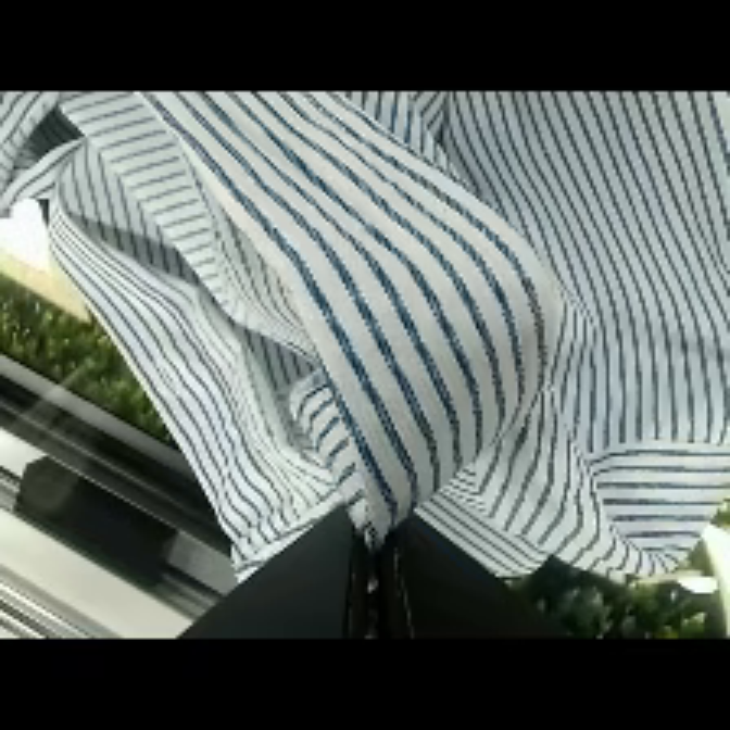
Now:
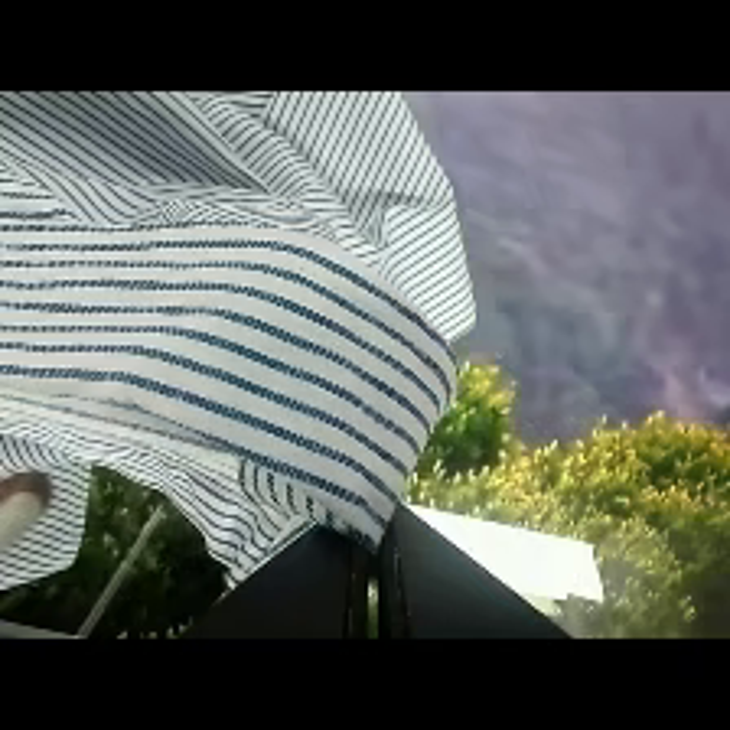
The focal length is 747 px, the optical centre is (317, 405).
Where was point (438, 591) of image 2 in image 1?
on the gripper
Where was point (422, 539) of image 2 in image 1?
on the gripper
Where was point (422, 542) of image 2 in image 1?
on the gripper
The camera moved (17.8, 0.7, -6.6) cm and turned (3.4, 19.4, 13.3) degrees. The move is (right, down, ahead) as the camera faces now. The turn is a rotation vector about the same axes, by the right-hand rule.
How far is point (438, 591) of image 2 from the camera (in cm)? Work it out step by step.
In image 1: it moves with the camera, so can't triangulate
Estimated depth ~ 11.7 cm
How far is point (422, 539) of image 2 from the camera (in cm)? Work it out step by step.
In image 1: it moves with the camera, so can't triangulate
Estimated depth ~ 14.0 cm
